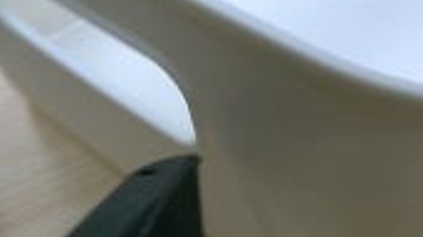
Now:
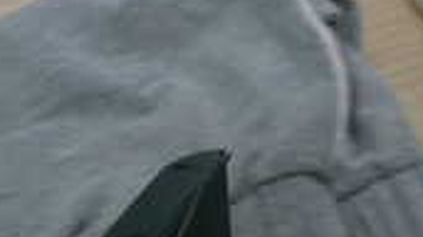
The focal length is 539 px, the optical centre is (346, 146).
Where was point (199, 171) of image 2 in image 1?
on the gripper
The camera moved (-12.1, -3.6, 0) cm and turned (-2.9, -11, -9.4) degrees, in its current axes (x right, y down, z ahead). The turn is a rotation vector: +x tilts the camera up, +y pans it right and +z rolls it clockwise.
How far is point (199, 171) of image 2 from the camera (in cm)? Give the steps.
Match in image 1: it moves with the camera, so can't triangulate
Estimated depth: about 8.8 cm
